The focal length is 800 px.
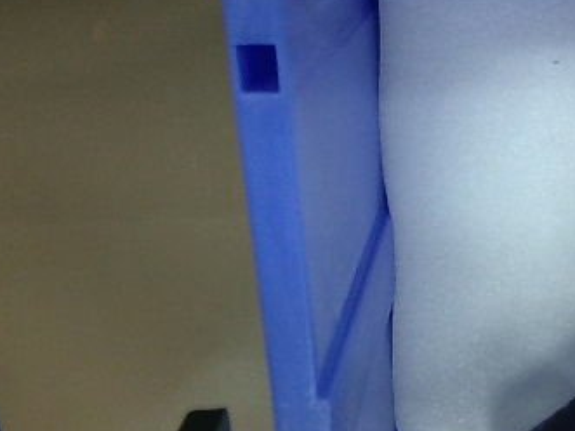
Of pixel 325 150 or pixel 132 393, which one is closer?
pixel 325 150

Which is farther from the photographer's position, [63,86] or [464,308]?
[63,86]

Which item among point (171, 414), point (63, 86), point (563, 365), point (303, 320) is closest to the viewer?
point (303, 320)

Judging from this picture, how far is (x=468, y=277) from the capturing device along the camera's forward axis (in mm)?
289

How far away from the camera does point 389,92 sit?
26.9 centimetres

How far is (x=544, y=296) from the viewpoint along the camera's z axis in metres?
0.284

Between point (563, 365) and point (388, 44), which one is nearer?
point (388, 44)

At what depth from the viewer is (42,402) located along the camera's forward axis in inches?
15.46

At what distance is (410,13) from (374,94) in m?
0.029

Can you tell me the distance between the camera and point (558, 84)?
0.255 metres

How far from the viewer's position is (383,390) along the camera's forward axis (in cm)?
28.7

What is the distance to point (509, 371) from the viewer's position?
29.8 centimetres

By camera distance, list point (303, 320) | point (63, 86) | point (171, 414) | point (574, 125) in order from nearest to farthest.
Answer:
point (303, 320) < point (574, 125) < point (63, 86) < point (171, 414)

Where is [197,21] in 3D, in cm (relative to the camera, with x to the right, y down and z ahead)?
(-3.4, -7.3, 30.7)

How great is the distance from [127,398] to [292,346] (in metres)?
0.211

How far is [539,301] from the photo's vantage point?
0.285 meters

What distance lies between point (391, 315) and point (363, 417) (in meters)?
0.059

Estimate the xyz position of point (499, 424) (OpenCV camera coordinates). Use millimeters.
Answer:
(82, 81, 307)

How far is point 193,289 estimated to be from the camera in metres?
0.350

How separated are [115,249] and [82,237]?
0.049ft

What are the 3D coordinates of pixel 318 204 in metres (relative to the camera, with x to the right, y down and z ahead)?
(0.007, -0.003, 0.191)
